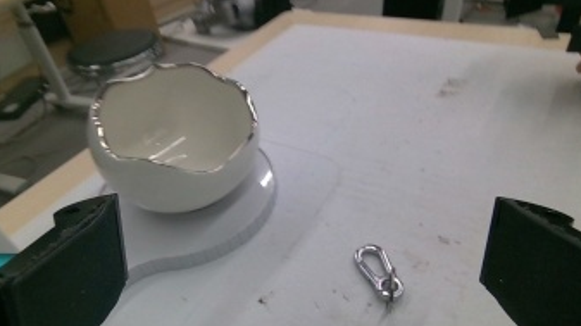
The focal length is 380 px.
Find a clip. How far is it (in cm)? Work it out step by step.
Position in the image: (388, 287)
Endpoints: (362, 247), (398, 295)
Size in the image = sqrt((398 - 362)^2 + (295 - 247)^2) = 60 px
Actual size: about 4.4 cm
Depth = focal length * actual size / size in the image = 380 * 4.4 / 60 = 27.9 cm
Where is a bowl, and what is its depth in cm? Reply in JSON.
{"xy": [173, 119], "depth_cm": 34.2}
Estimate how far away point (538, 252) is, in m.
0.076
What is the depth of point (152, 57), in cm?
132.6
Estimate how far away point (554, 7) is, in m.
0.396
